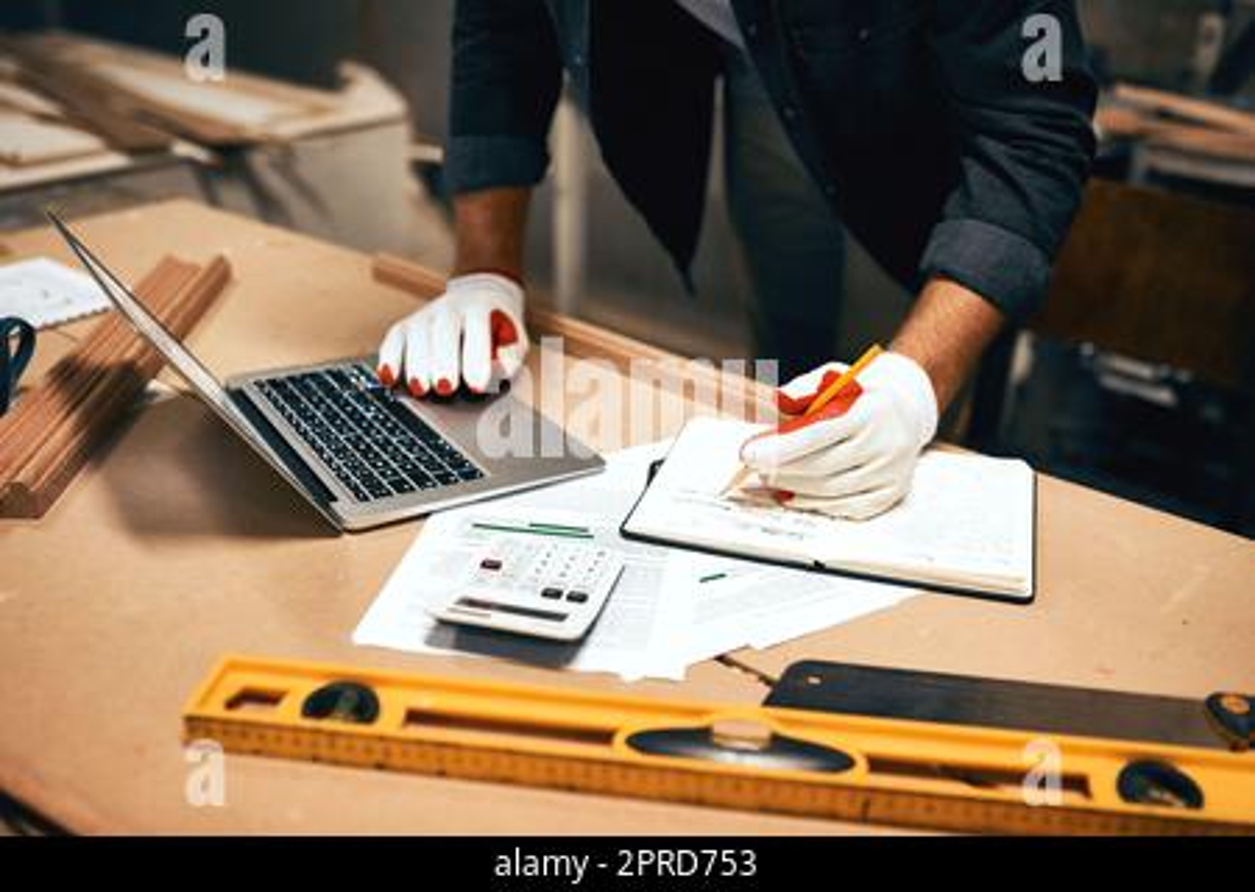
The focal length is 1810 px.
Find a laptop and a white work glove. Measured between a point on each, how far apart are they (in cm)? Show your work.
Laptop: pixel (361, 430), depth ≈ 146.0 cm
White work glove: pixel (849, 439), depth ≈ 133.2 cm
Gap in the image plane ≈ 37.7 cm
Depth gap = 146.0 − 133.2 = 12.8 cm
Distance = √(gap in the image plane² + depth gap²) = √(37.7² + 12.8²) = 39.8 cm
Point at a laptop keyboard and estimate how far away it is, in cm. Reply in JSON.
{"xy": [366, 433], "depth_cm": 145.7}
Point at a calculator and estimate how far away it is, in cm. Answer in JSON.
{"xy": [534, 589], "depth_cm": 123.7}
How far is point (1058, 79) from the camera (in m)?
1.553
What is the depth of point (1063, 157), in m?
1.552
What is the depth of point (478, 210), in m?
1.835
